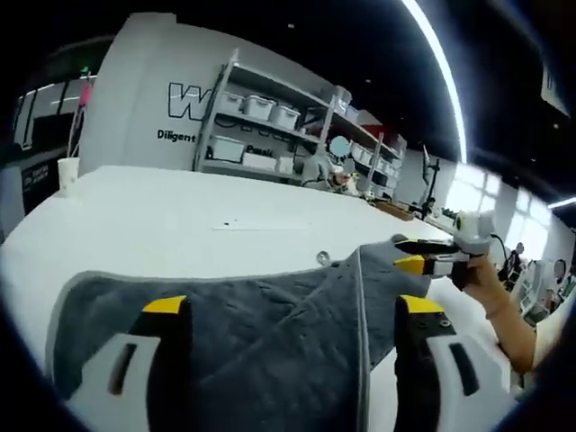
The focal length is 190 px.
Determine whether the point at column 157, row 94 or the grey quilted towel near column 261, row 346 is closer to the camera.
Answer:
the grey quilted towel near column 261, row 346
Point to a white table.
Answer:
column 162, row 220
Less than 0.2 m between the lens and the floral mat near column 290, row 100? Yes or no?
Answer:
no floral mat in this image
